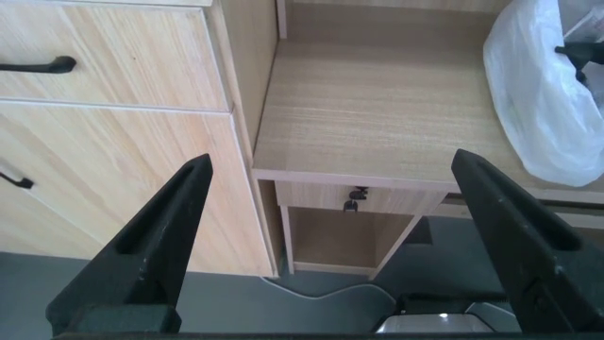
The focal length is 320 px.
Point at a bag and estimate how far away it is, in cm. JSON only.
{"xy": [546, 85], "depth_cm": 38.5}
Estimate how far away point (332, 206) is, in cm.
53.3
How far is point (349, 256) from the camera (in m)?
0.943
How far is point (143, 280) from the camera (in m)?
0.075
